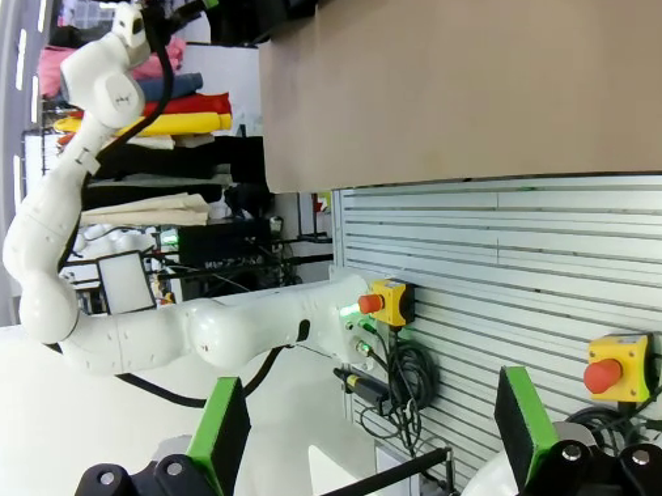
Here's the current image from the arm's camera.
Distance from camera to the grey slatted panel @ (535, 265): does it exceed 1 m? Write 1 for yes and 0 for no. -> 0
Please determine how far apart the surface at (1, 60) and the grey slatted panel @ (535, 265) are. Give it in meters. Just the number. -> 5.41
What distance is there between the surface at (526, 360) and the surface at (242, 268)? Give it in meters. Just the number. -> 2.86
